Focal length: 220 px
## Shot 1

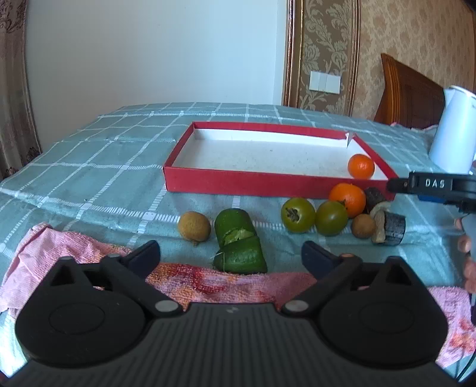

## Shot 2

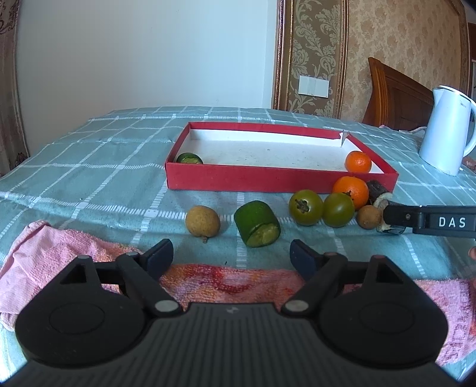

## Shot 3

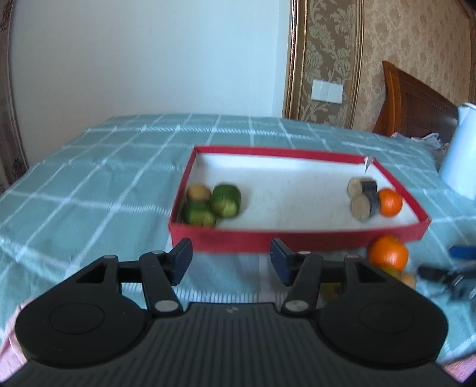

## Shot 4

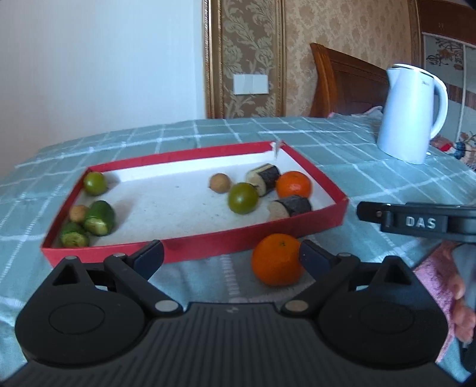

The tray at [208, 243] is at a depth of 17.5 cm.
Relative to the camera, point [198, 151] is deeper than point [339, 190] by 10.8 cm.
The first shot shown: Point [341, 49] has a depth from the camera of 78.9 cm.
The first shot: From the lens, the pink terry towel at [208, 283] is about 14.2 cm away.
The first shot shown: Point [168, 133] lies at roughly 43.3 cm from the camera.
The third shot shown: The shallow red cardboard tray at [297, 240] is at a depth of 18.8 cm.
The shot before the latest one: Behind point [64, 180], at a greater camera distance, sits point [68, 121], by 42.9 cm.
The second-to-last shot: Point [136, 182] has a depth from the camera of 30.2 cm.
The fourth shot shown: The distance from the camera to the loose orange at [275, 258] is 15.2 cm.
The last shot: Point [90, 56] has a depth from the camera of 59.5 cm.
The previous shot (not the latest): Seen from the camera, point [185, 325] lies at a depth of 5.2 cm.
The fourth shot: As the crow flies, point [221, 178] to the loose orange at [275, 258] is 14.6 cm.
